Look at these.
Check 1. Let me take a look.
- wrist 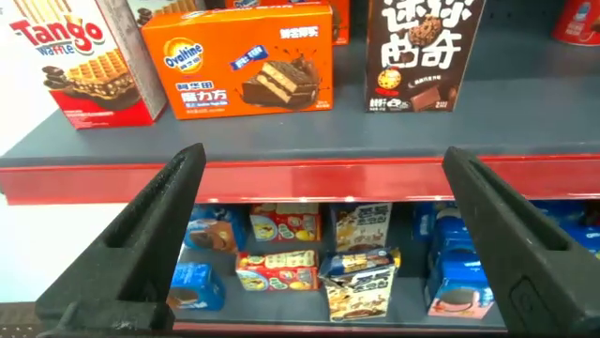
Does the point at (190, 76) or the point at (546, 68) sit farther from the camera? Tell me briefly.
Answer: The point at (546, 68) is farther.
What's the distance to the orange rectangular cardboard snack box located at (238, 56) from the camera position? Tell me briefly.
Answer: About 29.4 cm from the camera.
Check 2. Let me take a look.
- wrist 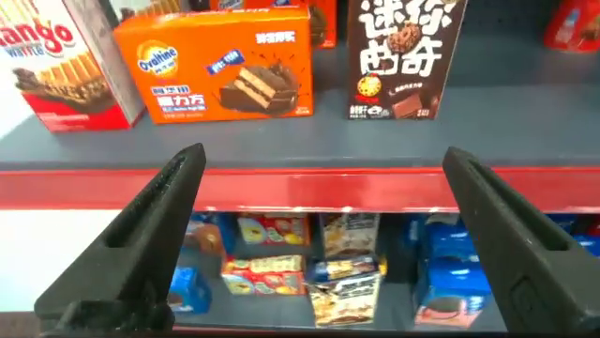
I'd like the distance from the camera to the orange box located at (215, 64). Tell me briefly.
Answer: It's 28.8 cm away.
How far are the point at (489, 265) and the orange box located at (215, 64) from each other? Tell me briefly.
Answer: That's roughly 27.1 cm.
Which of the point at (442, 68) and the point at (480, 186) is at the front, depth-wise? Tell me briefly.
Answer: It looks like the point at (480, 186) is nearer.
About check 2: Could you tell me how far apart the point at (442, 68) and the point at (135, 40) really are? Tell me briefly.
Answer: 27.5 cm or so.
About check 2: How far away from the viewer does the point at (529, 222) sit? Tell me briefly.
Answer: 8.7 cm.
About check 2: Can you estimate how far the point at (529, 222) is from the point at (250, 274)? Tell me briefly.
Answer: Around 53.6 cm, point to point.
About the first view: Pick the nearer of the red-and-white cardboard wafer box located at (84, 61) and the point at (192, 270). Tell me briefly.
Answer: The red-and-white cardboard wafer box located at (84, 61).
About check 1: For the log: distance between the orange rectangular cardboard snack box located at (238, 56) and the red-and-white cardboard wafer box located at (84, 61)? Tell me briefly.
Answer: Best guess: 15.3 cm.
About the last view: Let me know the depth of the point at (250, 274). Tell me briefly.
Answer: Its depth is about 57.0 cm.
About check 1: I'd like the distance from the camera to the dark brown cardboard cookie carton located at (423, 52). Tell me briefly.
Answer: Around 27.8 cm.
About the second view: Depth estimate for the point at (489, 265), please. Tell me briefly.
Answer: 9.5 cm.
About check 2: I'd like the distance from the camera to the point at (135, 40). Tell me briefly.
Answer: Looks like 27.5 cm.
